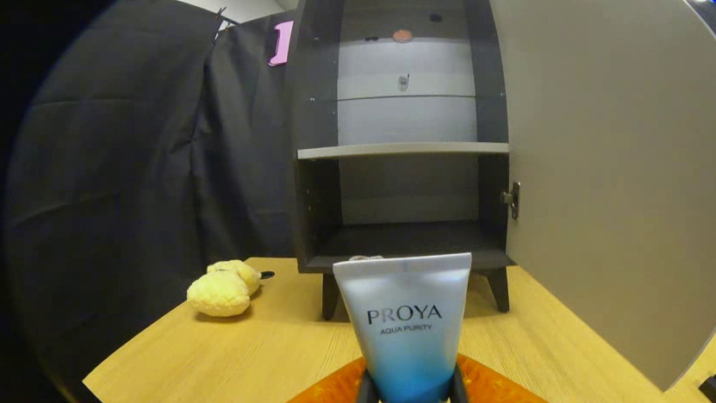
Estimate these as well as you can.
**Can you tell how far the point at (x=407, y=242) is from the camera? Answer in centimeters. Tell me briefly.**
From where the picture was taken, the point at (x=407, y=242) is about 52.9 centimeters away.

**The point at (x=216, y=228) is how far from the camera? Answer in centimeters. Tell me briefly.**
Looking through the camera, the point at (x=216, y=228) is about 94.1 centimeters away.

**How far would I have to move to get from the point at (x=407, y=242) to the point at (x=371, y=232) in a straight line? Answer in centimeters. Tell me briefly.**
The real-world distance between the point at (x=407, y=242) and the point at (x=371, y=232) is approximately 10.8 centimeters.

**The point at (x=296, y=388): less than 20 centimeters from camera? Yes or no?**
no

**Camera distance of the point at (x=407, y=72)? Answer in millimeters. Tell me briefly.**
In this image, the depth of the point at (x=407, y=72) is roughly 663 millimeters.

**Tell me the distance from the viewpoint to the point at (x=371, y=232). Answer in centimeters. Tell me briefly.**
The z-distance from the camera to the point at (x=371, y=232) is 61.5 centimeters.

